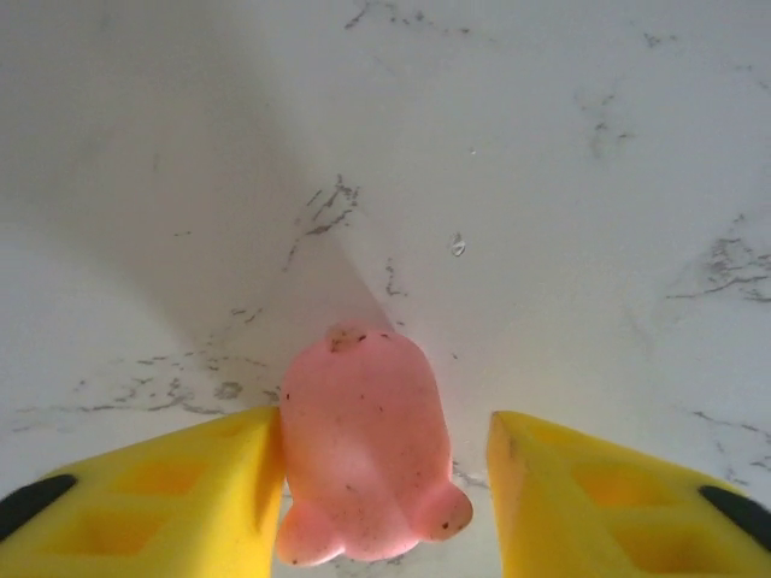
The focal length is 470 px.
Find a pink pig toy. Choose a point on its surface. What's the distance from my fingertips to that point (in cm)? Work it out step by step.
Where the fingertips would meet: pixel (388, 433), depth ≈ 9.5 cm
Pink pig toy: pixel (362, 446), depth ≈ 8.1 cm
Forward = object depth − fingertip depth = 8.1 − 9.5 = -1.4 cm
Right of the fingertips ≈ -0.5 cm
Down from the fingertips ≈ -0.2 cm
Total distance = √(forward² + right² + down²) = √((-1.4)² + (-0.5)² + (-0.2)²) = 1.5 cm
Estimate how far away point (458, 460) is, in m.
0.105
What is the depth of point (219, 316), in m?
0.098
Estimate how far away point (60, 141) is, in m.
0.091
